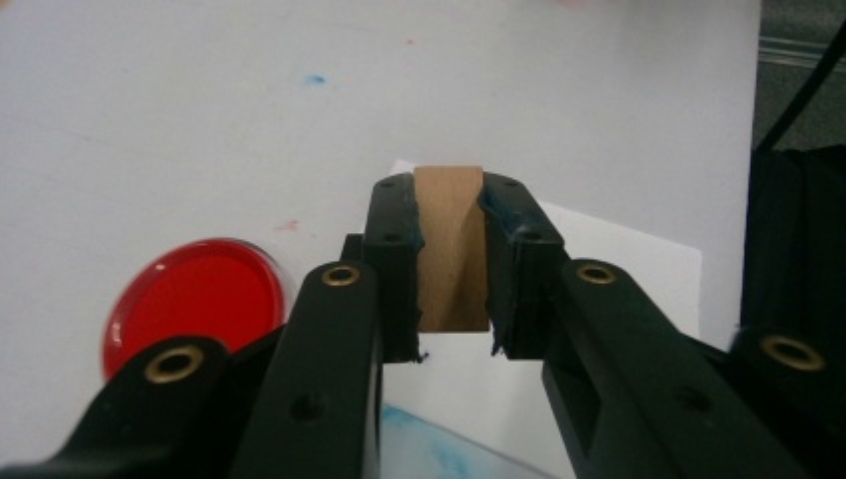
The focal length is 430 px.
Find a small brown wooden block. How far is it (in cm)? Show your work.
Location: (451, 246)
Endpoints: (449, 165), (453, 331)
Span in the image = √((453 - 449)² + (331 - 165)²) = 166 px
Actual span ≈ 4.0 cm
Distance = focal length × actual span / span in the image = 430 × 4.0 / 166 = 10.4 cm
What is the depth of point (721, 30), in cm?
23.3
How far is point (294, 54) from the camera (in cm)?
26.1
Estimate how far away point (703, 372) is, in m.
0.06
